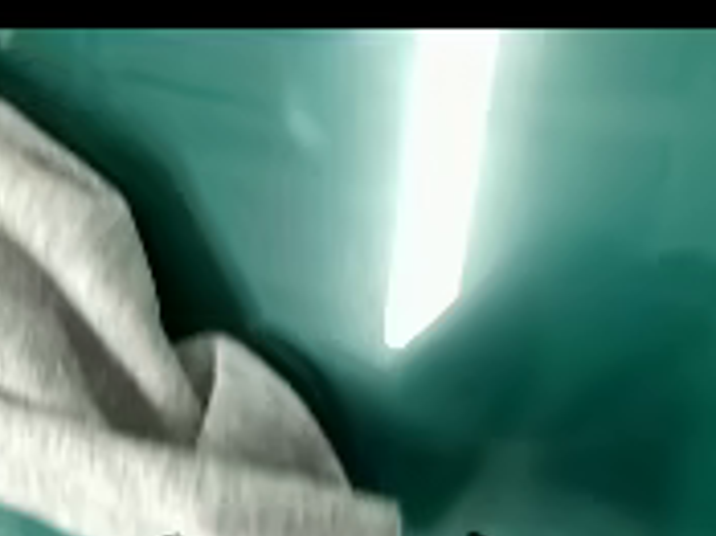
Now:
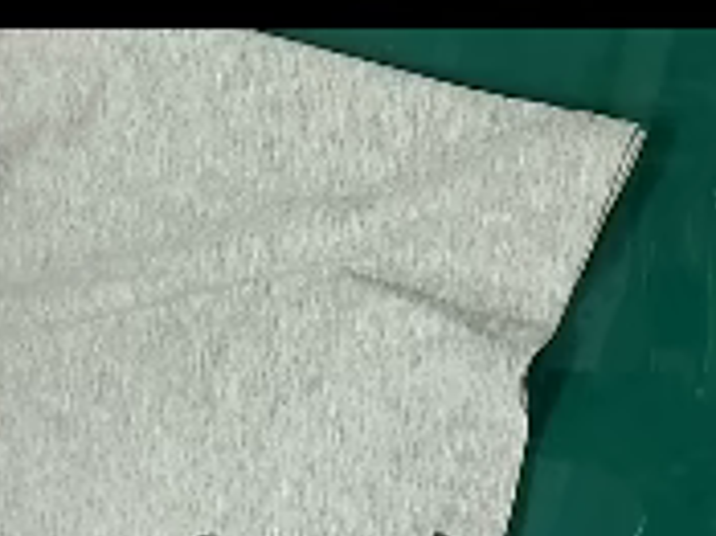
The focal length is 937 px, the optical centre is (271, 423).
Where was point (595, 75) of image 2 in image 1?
out of view
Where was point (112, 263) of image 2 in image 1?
out of view
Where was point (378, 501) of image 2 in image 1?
out of view
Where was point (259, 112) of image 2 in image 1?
out of view
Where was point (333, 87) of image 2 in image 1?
out of view
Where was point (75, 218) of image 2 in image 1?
out of view
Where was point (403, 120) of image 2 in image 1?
out of view
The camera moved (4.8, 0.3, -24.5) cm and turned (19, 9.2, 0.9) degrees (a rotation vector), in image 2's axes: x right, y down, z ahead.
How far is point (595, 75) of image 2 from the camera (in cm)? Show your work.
Match in image 1: out of view, so can't triangulate
Estimated depth ≈ 32.0 cm
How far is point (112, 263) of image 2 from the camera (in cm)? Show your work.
Match in image 1: out of view, so can't triangulate
Estimated depth ≈ 39.3 cm
